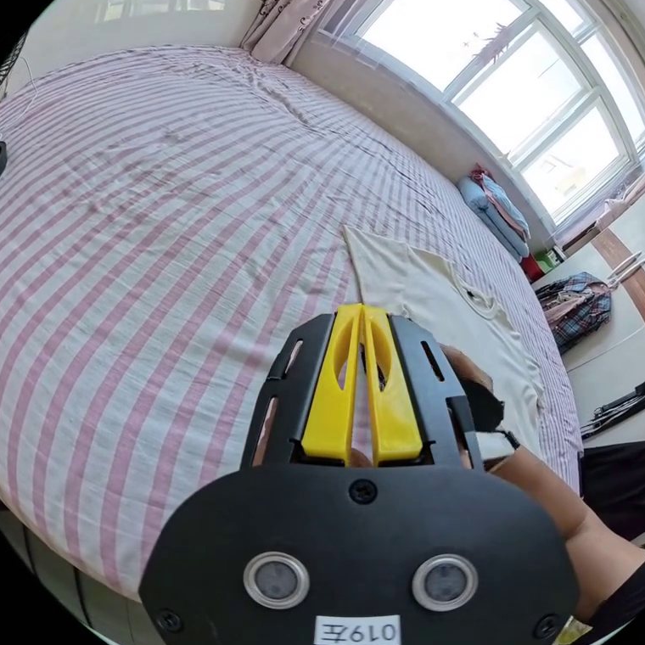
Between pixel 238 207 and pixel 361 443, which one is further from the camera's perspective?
pixel 238 207

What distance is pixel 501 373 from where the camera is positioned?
0.504 m

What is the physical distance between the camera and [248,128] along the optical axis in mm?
501

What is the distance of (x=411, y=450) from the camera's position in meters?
0.060

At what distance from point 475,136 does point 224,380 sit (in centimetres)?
238.1

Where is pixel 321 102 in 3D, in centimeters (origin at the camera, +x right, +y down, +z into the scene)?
(-5.4, -123.6, 101.1)

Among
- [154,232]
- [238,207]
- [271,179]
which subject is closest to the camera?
[154,232]

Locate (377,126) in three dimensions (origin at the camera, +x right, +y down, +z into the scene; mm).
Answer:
(350, -1412, 1341)

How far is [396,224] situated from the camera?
0.636 meters

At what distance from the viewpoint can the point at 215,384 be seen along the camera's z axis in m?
0.237

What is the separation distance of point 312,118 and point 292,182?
2.060 feet

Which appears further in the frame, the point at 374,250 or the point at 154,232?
the point at 374,250

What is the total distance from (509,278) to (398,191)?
0.830 metres

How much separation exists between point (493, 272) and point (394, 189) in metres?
0.615

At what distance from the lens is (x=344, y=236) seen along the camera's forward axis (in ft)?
1.548

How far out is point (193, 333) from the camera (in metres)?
0.249

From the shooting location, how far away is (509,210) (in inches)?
50.03

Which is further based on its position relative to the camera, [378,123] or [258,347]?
[378,123]

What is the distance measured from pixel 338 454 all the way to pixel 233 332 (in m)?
0.238

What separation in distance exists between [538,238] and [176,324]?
2970mm

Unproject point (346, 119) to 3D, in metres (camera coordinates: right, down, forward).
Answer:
(0.096, -1.110, 1.025)

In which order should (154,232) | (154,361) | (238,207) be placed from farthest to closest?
(238,207) > (154,232) > (154,361)

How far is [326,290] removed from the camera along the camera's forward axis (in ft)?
1.232
